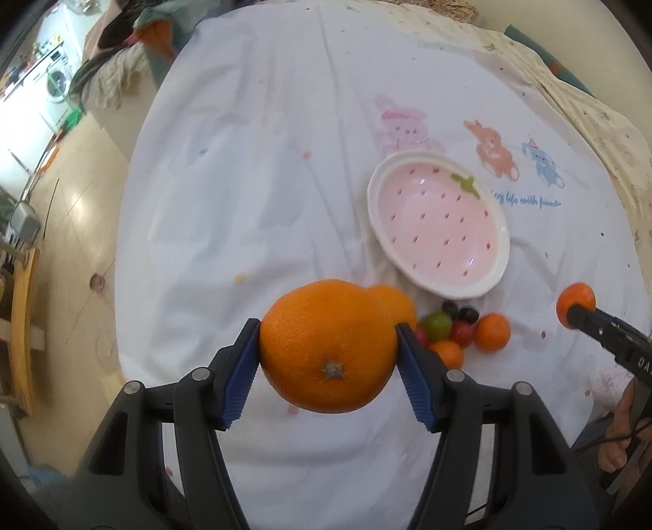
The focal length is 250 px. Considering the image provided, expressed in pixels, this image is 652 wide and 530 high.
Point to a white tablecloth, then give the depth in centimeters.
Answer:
[253, 204], 24.2 centimeters

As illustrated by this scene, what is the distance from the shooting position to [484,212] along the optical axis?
29.0cm

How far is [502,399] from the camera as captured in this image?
59mm

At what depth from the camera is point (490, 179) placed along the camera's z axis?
0.315 metres

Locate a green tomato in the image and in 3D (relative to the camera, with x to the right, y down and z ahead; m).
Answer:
(437,325), at (0.107, 0.062, 0.223)

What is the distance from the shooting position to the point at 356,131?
1.018 ft

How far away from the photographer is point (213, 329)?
0.651ft

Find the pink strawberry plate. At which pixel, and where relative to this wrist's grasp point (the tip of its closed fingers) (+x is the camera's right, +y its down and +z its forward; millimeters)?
(495,281), offset (192, -12, 108)

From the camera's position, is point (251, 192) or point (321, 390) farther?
point (251, 192)

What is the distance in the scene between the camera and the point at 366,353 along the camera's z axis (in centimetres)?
9.0

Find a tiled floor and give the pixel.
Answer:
(69,228)

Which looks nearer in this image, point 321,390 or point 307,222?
point 321,390

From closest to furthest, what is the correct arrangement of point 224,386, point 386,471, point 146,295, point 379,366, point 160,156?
point 224,386
point 379,366
point 386,471
point 146,295
point 160,156

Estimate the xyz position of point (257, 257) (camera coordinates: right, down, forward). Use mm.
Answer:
(-63, -3, 221)

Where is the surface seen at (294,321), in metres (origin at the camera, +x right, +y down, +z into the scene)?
(-0.013, 0.023, 0.094)

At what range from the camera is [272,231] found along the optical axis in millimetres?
235

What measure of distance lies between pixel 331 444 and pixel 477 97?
0.660 metres

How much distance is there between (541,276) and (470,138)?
253mm

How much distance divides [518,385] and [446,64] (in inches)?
27.69

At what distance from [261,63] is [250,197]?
0.300 m

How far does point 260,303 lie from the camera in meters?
0.212
